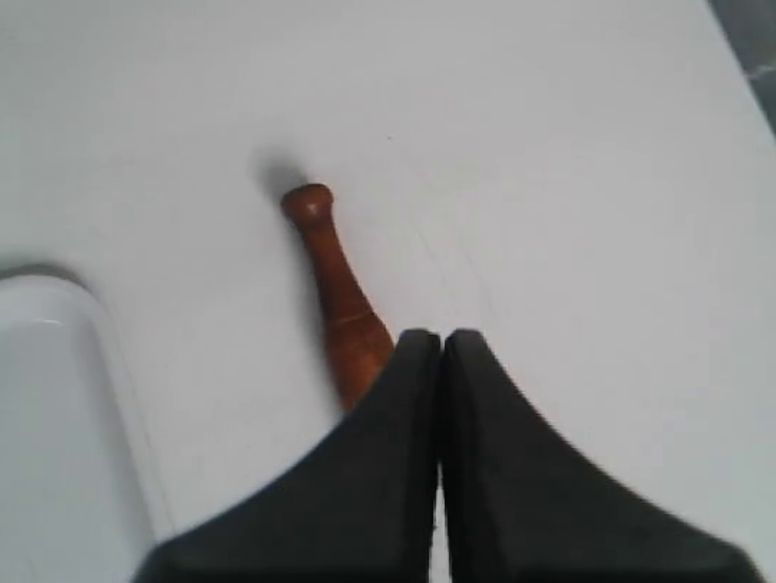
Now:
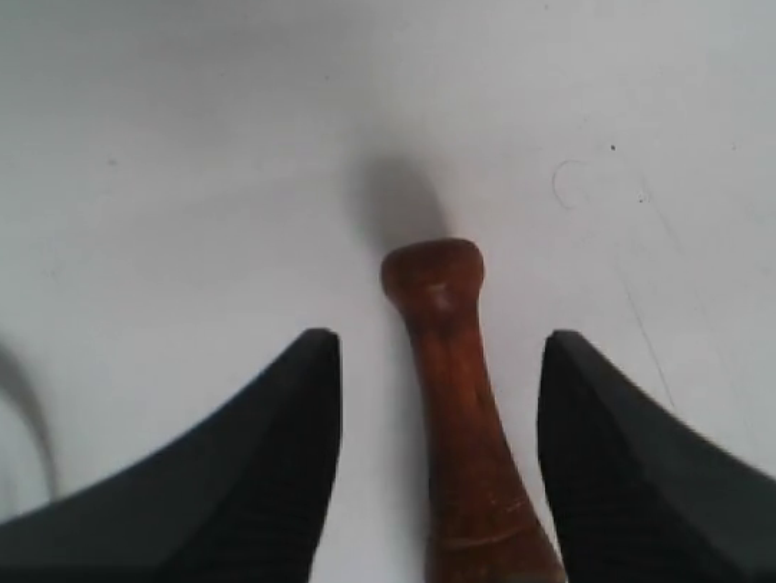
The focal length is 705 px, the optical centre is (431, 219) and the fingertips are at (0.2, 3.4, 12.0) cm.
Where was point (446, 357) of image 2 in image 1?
[321, 241]
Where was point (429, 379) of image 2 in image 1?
[313, 252]
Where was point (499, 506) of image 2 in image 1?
[355, 303]
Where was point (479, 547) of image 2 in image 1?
[349, 322]
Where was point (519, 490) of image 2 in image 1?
[364, 297]
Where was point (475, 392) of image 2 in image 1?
[336, 255]
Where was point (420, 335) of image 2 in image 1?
[306, 232]
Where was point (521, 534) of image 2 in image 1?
[367, 315]
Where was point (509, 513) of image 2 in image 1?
[359, 305]
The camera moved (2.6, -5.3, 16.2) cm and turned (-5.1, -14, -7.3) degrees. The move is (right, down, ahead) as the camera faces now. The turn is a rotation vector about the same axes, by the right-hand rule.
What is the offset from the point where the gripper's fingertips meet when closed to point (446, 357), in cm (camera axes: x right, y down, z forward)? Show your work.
Same point in image 1: (321, 241)
Lens distortion: small
Corrected for the turn = (321, 241) rotated by (5.1, 14, 7.3) degrees = (496, 175)
Shift in y = 175 - 357 = -182 px
Pixels from centre = 175 - 219 = -44 px
Depth = (focal length * move down - pixels from centre * move ahead) / shift = (705 * (-5.3) - (-44) * 16.2) / (-182) = (-3736.5 - (-712.8)) / (-182) = -3023.7 / (-182) = 16.6 cm
Right of the camera = (x - centre x) * depth / focal length = (446 - 431) * 16.6 / 705 = 0.4 cm
Down from the camera = (y - centre y) * depth / focal length = (357 - 219) * 16.6 / 705 = 3.2 cm
From the fingertips = (right, down, depth) - fingertips = (0.4, 3.2, 16.6) - (0.2, 3.4, 12.0) = (0.2, -0.2, 4.6) cm
Would closing now pinch that exact spot? no
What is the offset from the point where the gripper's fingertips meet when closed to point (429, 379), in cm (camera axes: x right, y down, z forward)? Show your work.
Same point in image 1: (313, 252)
Lens distortion: small
Corrected for the turn = (313, 252) rotated by (5.1, 14, 7.3) degrees = (487, 185)
Shift in y = 185 - 379 = -194 px
Pixels from centre = 185 - 219 = -34 px
Depth = (focal length * move down - pixels from centre * move ahead) / shift = (705 * (-5.3) - (-34) * 16.2) / (-194) = (-3736.5 - (-550.8)) / (-194) = -3185.7 / (-194) = 16.4 cm
Right of the camera = (x - centre x) * depth / focal length = (429 - 431) * 16.4 / 705 = 0.0 cm
Down from the camera = (y - centre y) * depth / focal length = (379 - 219) * 16.4 / 705 = 3.7 cm
From the fingertips = (right, down, depth) - fingertips = (0.0, 3.7, 16.4) - (0.2, 3.4, 12.0) = (-0.2, 0.3, 4.4) cm
Would closing now pinch that exact spot? no
